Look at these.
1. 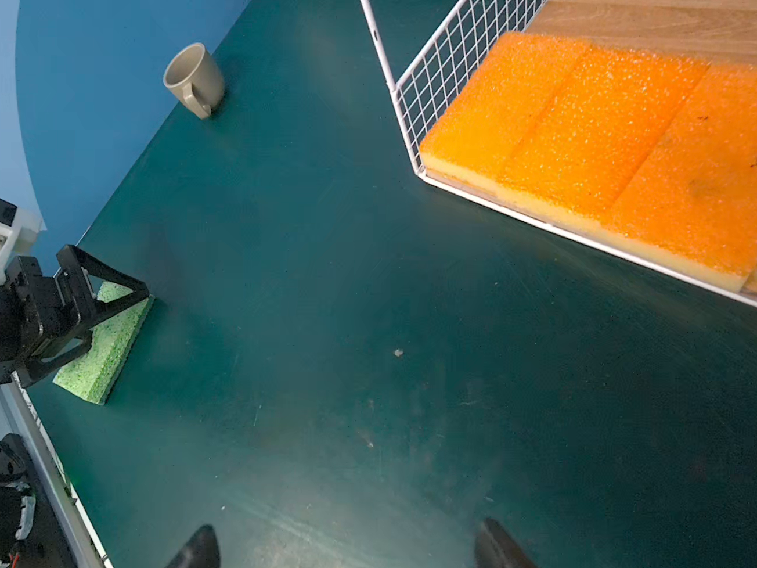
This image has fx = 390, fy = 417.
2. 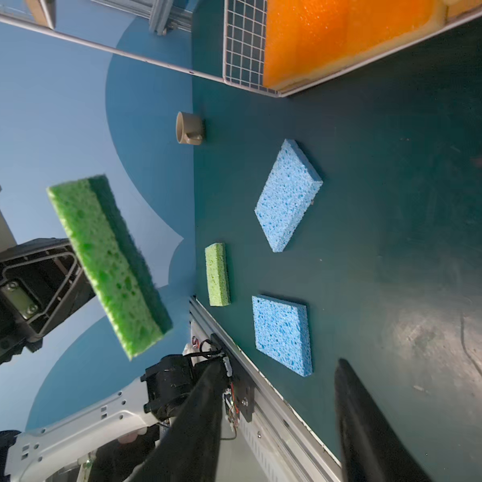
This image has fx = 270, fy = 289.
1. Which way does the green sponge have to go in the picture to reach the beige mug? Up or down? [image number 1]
up
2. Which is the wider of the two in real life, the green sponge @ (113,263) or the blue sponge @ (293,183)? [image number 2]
blue sponge
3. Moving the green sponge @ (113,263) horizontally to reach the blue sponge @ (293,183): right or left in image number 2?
right
